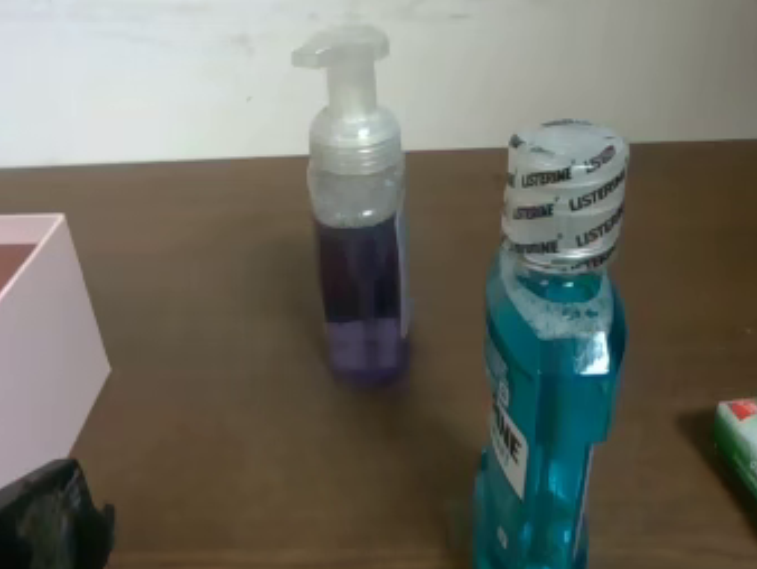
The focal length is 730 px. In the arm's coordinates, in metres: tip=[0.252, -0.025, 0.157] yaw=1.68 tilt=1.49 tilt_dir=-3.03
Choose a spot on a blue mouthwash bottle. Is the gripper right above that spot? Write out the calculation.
Blue mouthwash bottle: at (547, 417)
Where the gripper would land: below the picture
Offset right in the picture ≈ 0.029 m
Offset up in the picture ≈ 0.081 m
Picture right, in the arm's axes = (cos(yaw), sin(yaw)) = (cos(1.68), sin(1.68)) = (-0.109, 0.994)
Picture up, in the arm's axes = (-sin(yaw), cos(yaw)) = (-0.994, -0.109)
Move = offset right · picture right + offset up · picture up = 0.029 · (-0.109, 0.994) + 0.081 · (-0.994, -0.109) = (-0.084, 0.020) m
Target = tip + move = (0.252, -0.025) + (-0.084, 0.020) = (0.168, -0.005) m
Distance to move = √((-0.084)² + 0.020²) = 0.086 m
Lined up (within 0.02 m)? 0.086 ≥ 0.02, so no
